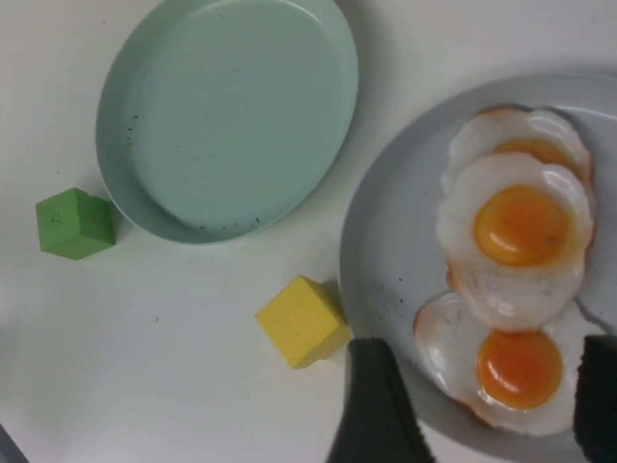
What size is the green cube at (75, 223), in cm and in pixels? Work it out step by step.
True size: about 4.7 cm
Edge pixels: (38, 227), (111, 220)
Size in the image = sqrt((111 - 38)^2 + (227 - 220)^2) = 73 px
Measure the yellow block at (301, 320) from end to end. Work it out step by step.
True size: about 4.4 cm
Edge pixels: (280, 292), (328, 356)
Size in the image = sqrt((328 - 280)^2 + (356 - 292)^2) = 80 px
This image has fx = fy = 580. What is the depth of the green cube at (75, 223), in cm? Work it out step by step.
Distance from the camera = focal length * true size / size in the image = 580 * 4.7 / 73 = 37.3 cm
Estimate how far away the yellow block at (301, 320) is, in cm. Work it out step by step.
Distance from the camera = focal length * true size / size in the image = 580 * 4.4 / 80 = 31.9 cm
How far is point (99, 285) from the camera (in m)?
0.41
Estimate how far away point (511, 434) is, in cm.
27.5
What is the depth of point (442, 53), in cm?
33.5
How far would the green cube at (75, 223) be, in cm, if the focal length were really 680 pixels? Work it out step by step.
Distance from the camera = focal length * true size / size in the image = 680 * 4.7 / 73 = 43.8 cm
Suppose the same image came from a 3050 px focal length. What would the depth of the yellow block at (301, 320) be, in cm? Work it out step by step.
Distance from the camera = focal length * true size / size in the image = 3050 * 4.4 / 80 = 167.8 cm
